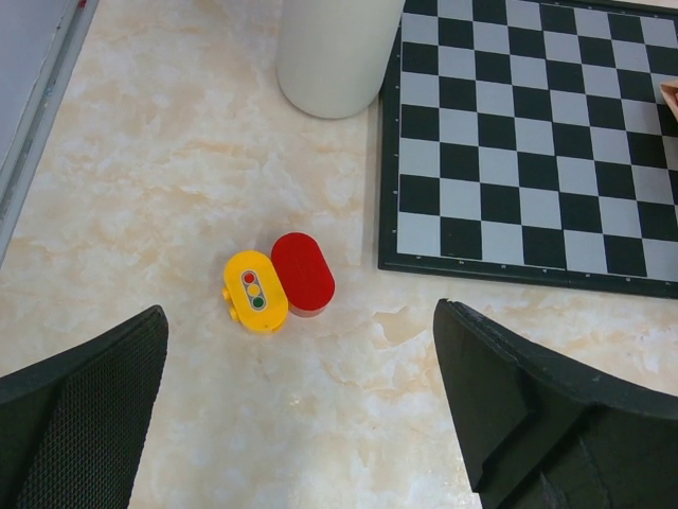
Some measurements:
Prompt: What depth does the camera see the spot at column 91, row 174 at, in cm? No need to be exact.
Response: 38

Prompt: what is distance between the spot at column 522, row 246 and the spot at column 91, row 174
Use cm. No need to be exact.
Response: 37

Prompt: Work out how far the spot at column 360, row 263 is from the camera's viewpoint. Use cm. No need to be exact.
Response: 39

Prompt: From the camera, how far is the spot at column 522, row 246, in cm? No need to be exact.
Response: 39

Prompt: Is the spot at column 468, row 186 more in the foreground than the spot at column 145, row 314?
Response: no

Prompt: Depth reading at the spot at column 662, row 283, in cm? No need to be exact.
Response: 40

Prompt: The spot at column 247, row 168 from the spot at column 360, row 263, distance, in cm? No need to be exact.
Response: 13

